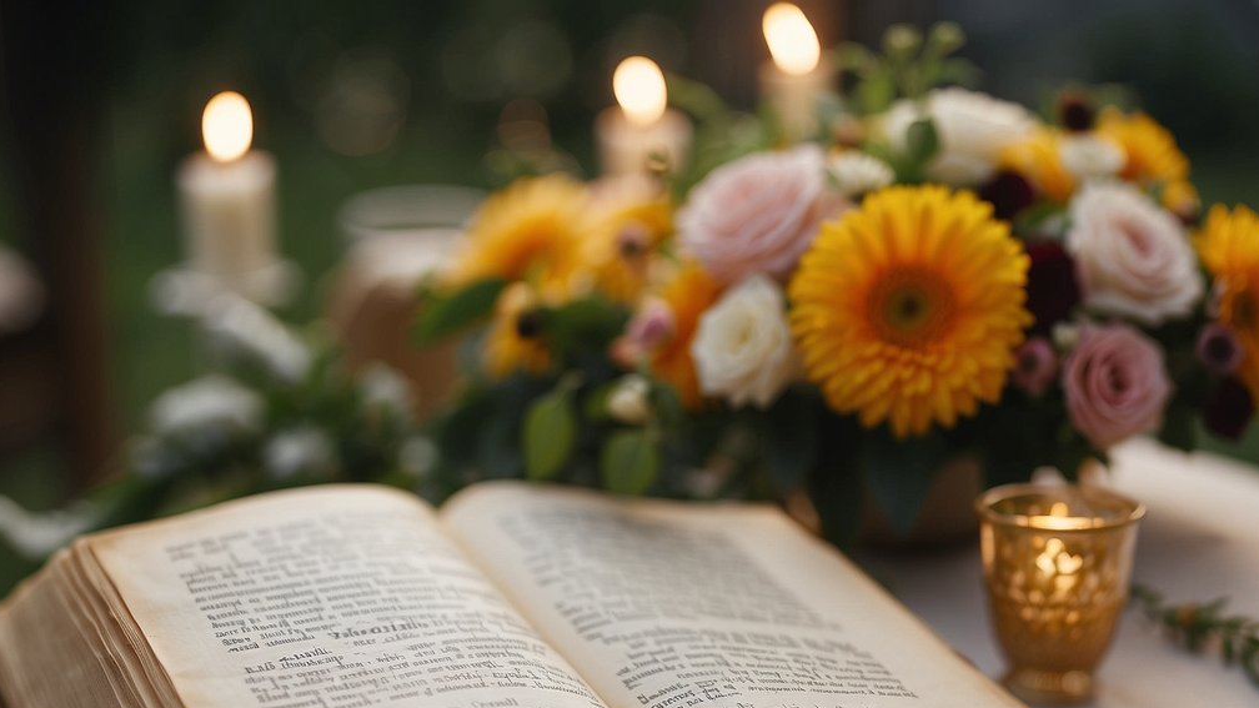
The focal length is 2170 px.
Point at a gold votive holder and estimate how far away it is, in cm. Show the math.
Pixel: (1056, 582)
Edge pixels: (1052, 703), (1058, 486)
Size in the image = sqrt((1058 - 1052)**2 + (703 - 486)**2) = 217 px
Real size ~ 7.1 cm
Depth = focal length * real size / size in the image = 2170 * 7.1 / 217 = 71.0 cm
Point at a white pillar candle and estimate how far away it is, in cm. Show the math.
Pixel: (229, 196)
Edge pixels: (225, 93), (230, 276)
Size in the image = sqrt((230 - 225)**2 + (276 - 93)**2) = 183 px
Real size ~ 9.3 cm
Depth = focal length * real size / size in the image = 2170 * 9.3 / 183 = 110.3 cm
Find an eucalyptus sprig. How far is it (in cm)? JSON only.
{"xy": [1257, 654], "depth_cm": 75.2}
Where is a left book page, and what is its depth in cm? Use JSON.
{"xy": [389, 706], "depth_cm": 62.0}
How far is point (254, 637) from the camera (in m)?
0.650
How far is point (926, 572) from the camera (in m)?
0.840
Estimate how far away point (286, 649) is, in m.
0.644
